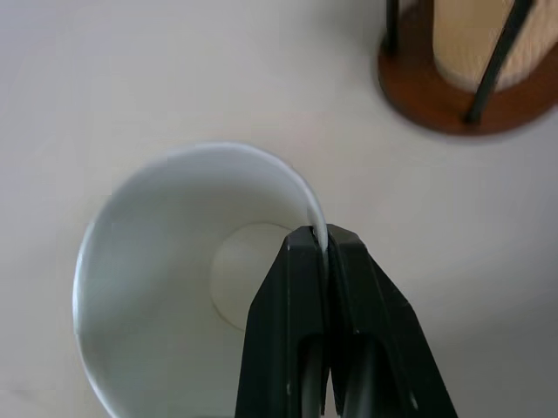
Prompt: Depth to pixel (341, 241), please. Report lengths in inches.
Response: about 3.0 in

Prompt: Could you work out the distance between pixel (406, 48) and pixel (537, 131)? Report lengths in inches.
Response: about 3.4 in

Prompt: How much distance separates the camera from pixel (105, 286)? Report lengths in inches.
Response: about 3.9 in

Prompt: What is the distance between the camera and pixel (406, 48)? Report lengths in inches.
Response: about 8.2 in

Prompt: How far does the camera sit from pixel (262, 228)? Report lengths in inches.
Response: about 5.7 in

